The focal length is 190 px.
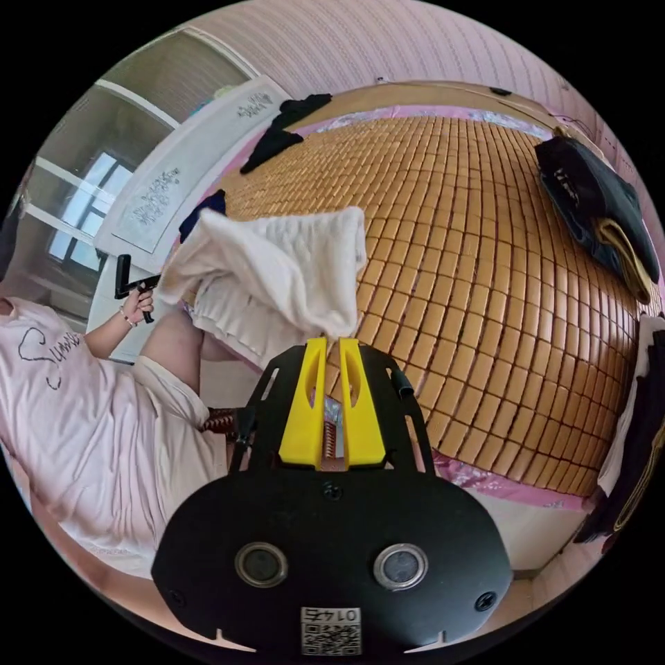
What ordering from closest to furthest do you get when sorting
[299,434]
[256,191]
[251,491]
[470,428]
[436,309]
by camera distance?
1. [251,491]
2. [299,434]
3. [470,428]
4. [436,309]
5. [256,191]

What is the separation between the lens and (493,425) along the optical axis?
151 millimetres

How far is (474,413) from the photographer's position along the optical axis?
164mm

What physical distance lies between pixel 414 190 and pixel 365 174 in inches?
5.15

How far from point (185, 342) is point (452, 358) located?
61.4 centimetres

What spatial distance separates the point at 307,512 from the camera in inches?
1.52

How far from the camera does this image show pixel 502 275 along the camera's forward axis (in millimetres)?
178

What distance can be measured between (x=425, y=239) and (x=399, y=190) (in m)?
0.14

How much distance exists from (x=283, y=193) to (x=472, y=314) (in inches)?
20.87

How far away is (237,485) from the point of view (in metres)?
0.04

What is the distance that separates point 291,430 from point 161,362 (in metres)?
0.53

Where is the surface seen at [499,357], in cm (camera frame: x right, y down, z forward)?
(17.9, 1.9, 16.5)

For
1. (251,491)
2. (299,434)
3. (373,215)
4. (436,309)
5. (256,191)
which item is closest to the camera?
(251,491)

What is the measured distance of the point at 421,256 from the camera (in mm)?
230

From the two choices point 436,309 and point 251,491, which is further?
point 436,309

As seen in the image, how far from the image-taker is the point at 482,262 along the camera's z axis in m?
0.19

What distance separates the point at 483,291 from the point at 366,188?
28.7cm

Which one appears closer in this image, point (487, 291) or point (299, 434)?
point (299, 434)

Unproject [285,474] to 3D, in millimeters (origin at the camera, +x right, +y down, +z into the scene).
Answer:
(-14, 39, 48)

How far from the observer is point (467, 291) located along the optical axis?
0.20 metres

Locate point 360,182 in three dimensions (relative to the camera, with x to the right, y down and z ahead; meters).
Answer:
(0.054, -0.321, 0.319)

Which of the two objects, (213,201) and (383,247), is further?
(213,201)

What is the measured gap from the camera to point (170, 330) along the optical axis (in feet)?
1.48
